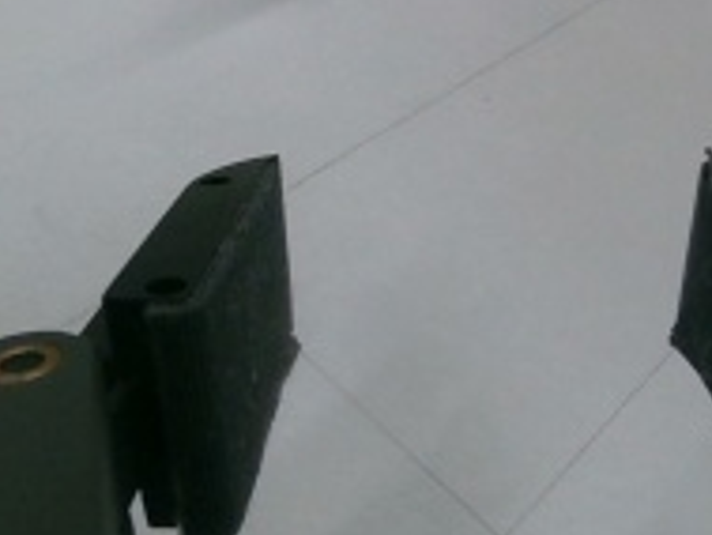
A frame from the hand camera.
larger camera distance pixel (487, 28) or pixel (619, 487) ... pixel (487, 28)
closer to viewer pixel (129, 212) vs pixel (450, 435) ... pixel (450, 435)
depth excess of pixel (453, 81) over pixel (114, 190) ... 0.03 m
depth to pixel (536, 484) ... 0.16 m
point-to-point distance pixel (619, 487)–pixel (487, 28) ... 0.15 m
